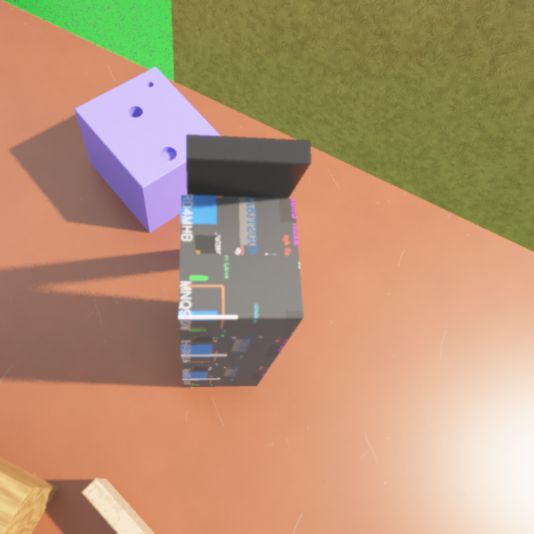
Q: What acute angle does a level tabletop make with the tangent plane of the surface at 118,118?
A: 0 degrees
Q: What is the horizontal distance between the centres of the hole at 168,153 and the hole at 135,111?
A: 1.4 inches
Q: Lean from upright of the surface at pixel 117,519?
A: 90 degrees
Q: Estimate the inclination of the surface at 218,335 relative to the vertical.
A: 0 degrees
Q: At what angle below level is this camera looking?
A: 66 degrees
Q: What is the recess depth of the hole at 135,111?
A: 0.4 inches
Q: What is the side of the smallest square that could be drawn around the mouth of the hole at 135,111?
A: 0.4 inches
